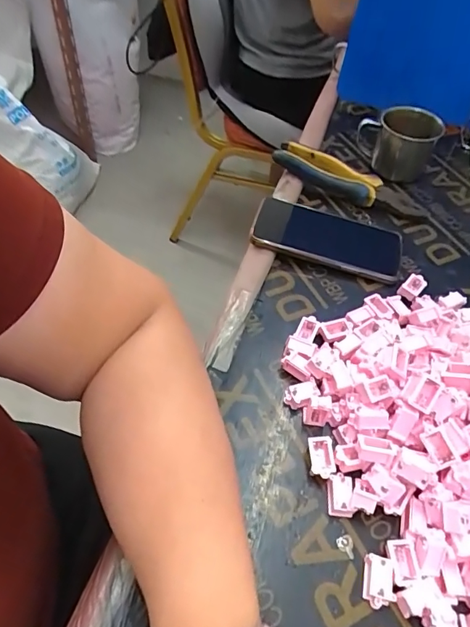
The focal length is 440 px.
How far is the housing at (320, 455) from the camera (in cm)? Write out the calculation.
Opposite edges: (320, 436), (324, 479)
Actual size parallel to the image plane ~ 3.3 cm
Size in the image = sqrt((324 - 320)**2 + (479 - 436)**2) = 43 px
Distance = focal length * actual size / size in the image = 440 * 3.3 / 43 = 33.8 cm
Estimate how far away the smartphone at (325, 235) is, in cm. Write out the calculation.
Opposite edges: (254, 219), (400, 262)
Actual size parallel to the image plane ~ 16.8 cm
Size in the image = sqrt((400 - 254)**2 + (262 - 219)**2) = 152 px
Distance = focal length * actual size / size in the image = 440 * 16.8 / 152 = 48.6 cm
